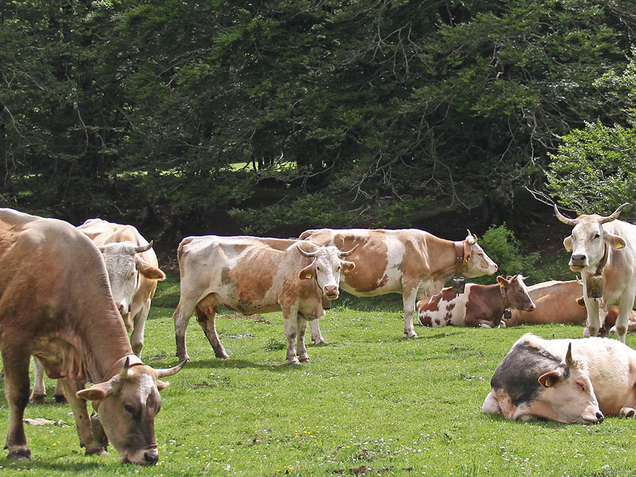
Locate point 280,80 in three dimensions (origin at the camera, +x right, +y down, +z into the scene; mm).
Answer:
(-1179, -5086, 33715)

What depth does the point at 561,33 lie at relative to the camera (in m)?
30.5

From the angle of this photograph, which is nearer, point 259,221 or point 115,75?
point 259,221

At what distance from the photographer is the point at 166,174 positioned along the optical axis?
35.6 meters

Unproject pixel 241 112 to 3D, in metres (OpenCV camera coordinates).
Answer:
(-2.39, -4.02, 33.52)

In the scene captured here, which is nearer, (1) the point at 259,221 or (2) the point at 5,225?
(2) the point at 5,225

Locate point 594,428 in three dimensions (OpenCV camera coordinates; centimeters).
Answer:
(302, 208, 1098)

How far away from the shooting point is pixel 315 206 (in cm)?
3055

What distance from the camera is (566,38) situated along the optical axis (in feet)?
97.1

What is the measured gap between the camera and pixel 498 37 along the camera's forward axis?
2934 cm

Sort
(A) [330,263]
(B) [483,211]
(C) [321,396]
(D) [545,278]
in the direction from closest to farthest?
(C) [321,396]
(A) [330,263]
(D) [545,278]
(B) [483,211]

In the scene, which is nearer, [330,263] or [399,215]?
[330,263]

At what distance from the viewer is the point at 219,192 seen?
33485mm

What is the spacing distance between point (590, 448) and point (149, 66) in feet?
89.5

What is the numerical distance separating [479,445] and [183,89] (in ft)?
82.4

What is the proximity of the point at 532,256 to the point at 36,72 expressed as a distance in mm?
18174

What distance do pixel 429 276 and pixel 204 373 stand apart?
813 centimetres

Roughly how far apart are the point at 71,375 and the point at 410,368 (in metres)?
7.43

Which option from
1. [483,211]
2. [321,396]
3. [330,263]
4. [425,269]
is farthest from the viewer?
[483,211]

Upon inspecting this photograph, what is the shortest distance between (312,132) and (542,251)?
833 cm

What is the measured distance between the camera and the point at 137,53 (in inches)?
1456

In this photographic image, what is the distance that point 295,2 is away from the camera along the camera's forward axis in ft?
104

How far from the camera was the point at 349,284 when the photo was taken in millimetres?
22239
